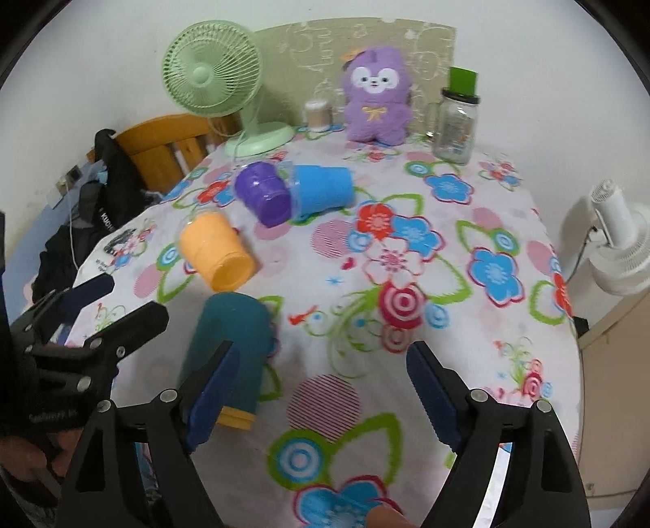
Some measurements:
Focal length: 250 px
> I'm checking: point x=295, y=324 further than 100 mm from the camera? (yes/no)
Yes
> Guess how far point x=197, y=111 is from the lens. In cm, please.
Roughly 37.4 cm
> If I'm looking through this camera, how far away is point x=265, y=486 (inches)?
Roughly 5.8 in
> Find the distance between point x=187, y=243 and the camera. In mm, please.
Roughly 238 mm
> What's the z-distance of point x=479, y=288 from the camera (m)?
Roughly 0.232 m
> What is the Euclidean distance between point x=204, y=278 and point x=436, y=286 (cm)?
Roughly 23.9 cm
